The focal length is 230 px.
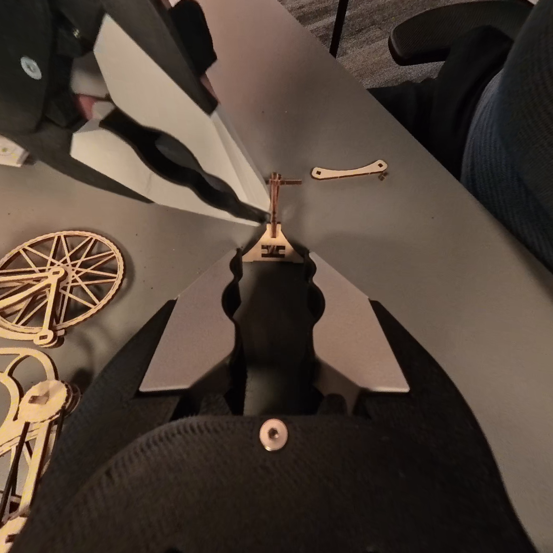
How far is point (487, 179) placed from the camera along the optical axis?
7.59 inches

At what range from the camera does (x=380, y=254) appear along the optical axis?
15.6 cm

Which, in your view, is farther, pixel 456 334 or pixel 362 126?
pixel 362 126

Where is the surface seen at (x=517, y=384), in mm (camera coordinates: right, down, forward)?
(139, 62, 134)

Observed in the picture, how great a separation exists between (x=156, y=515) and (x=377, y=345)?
0.07m

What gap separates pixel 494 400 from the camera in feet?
0.43

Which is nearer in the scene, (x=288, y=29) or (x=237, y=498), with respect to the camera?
(x=237, y=498)

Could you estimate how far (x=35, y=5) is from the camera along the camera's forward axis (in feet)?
0.24

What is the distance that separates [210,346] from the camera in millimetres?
74

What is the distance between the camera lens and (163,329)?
80 mm

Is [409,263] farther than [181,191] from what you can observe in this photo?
Yes

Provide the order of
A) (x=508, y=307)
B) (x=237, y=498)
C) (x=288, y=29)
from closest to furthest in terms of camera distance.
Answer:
(x=237, y=498) < (x=508, y=307) < (x=288, y=29)

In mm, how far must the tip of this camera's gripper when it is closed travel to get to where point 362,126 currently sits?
131

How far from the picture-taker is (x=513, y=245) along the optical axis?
15.9 centimetres

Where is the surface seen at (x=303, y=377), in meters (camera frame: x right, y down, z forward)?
(0.015, 0.058, 0.132)

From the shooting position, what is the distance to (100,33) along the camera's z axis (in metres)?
0.08

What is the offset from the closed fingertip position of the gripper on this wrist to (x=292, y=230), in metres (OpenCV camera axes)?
(0.011, -0.016, 0.007)

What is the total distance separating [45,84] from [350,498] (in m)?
0.16

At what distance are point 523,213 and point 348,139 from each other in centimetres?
13.7

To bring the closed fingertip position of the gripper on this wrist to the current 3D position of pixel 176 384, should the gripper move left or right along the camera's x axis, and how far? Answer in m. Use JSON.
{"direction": "left", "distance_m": 0.028}

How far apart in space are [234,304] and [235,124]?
15.6 cm

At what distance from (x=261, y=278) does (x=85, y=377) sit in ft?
0.37

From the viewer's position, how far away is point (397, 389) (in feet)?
0.21

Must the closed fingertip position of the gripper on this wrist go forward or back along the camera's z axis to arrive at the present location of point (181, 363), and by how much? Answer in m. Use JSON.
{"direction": "back", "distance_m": 0.083}

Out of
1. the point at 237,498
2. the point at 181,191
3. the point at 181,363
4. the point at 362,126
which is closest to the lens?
the point at 237,498

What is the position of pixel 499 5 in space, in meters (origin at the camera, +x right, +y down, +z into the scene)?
(0.320, -0.388, 0.333)

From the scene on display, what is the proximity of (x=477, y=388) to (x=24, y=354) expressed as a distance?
0.785ft
